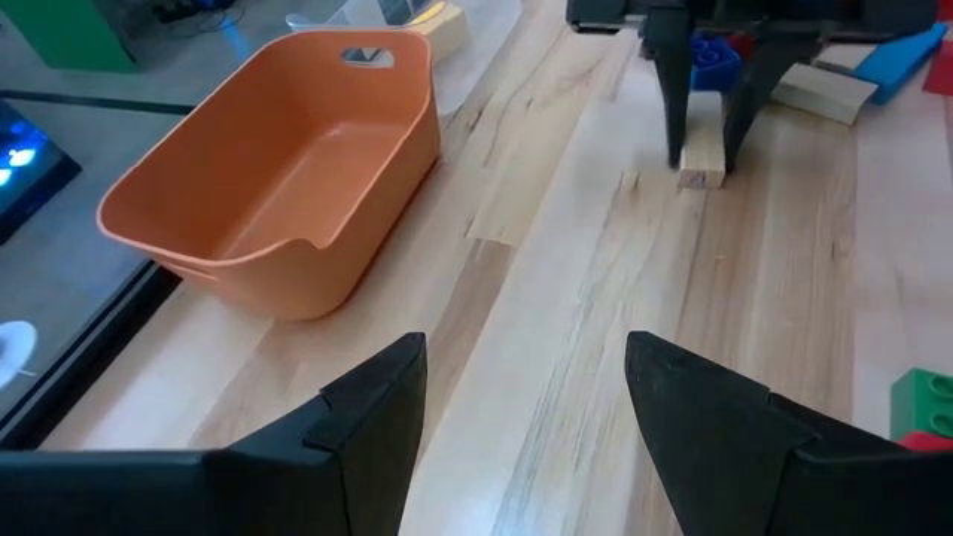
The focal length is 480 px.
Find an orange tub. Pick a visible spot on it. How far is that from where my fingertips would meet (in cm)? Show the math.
Where the fingertips would meet: at (525, 356), depth ≈ 11.0 cm
Orange tub: at (262, 198), depth ≈ 36.7 cm
Forward = object depth - fingertip depth = 36.7 - 11.0 = 25.7 cm
Right of the fingertips ≈ -17.7 cm
Down from the fingertips ≈ -7.5 cm
Total distance = √(forward² + right² + down²) = √(25.7² + (-17.7)² + (-7.5)²) = 32.1 cm
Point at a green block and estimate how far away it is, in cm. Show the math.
Pixel: (920, 392)
Edge pixels: (921, 369), (921, 431)
Apparent size = 431 - 369 = 62 px
True size ≈ 2.6 cm
Depth = focal length × true size / apparent size = 480 × 2.6 / 62 = 20.1 cm
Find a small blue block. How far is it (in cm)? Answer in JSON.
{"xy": [888, 67], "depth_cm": 30.5}
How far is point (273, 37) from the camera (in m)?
2.478
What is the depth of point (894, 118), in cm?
29.8
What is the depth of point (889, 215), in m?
0.260
